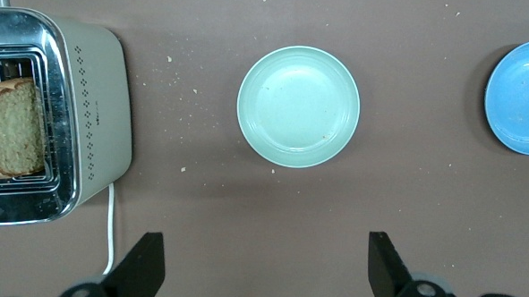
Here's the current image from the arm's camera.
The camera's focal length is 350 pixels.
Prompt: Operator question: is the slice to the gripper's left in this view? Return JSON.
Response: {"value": true}

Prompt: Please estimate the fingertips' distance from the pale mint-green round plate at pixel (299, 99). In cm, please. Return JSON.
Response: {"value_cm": 42.2}

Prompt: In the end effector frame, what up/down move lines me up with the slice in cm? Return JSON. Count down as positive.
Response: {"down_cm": -3.7}

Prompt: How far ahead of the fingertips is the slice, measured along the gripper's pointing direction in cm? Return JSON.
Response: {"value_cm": 21.7}

